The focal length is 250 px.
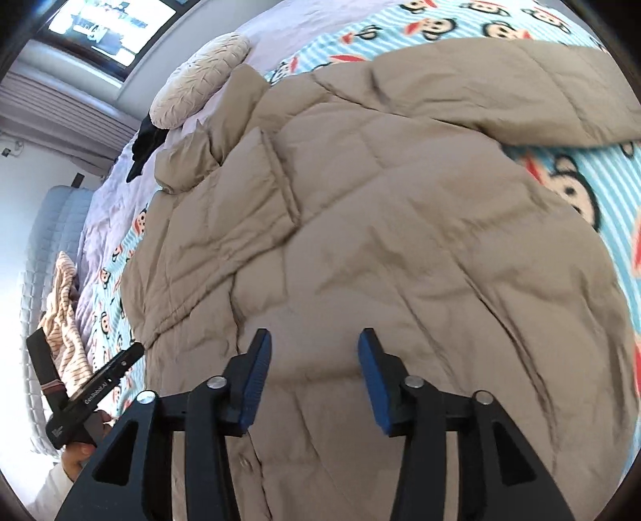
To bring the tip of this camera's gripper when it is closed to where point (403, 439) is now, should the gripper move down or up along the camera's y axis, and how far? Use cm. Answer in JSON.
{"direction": "down", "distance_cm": 5.2}

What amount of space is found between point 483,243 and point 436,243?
2.8cm

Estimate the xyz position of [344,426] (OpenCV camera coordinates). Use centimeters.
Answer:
(1.7, 8.8, 12.1)

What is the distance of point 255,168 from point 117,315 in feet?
1.82

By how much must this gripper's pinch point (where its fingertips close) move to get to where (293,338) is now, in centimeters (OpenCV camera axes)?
(-1.4, 0.6, 2.9)

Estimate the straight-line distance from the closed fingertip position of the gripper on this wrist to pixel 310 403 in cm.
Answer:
4.4

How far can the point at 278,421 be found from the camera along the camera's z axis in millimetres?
144

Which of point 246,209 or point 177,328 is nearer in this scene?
point 246,209

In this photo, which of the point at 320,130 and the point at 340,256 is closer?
the point at 340,256

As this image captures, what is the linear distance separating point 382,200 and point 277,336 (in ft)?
0.38

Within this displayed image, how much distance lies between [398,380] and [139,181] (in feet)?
3.00

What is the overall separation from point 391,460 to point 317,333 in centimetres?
9.0

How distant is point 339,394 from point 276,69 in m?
0.48

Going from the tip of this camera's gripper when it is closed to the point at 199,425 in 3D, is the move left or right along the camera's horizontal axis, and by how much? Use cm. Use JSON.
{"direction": "left", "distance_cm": 3.3}

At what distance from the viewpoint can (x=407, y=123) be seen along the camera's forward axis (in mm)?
150

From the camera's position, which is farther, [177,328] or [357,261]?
[177,328]

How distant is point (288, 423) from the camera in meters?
0.14

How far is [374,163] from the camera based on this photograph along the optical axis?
0.524 ft

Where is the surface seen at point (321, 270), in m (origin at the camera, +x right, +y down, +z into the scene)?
(0.005, -0.002, 0.165)

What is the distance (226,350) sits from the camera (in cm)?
19.7

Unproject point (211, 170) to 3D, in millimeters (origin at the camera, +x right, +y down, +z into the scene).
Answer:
(-136, -136, 287)

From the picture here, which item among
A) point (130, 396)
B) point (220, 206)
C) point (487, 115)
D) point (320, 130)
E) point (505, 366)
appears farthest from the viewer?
point (130, 396)

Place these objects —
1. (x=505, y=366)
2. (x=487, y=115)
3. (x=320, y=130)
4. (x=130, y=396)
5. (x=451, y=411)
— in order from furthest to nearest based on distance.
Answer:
(x=130, y=396), (x=320, y=130), (x=487, y=115), (x=505, y=366), (x=451, y=411)

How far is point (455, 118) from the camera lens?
5.06 inches

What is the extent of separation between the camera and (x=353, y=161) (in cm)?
17.1

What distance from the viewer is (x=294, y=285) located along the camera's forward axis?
17.8 centimetres

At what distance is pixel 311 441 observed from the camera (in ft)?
0.42
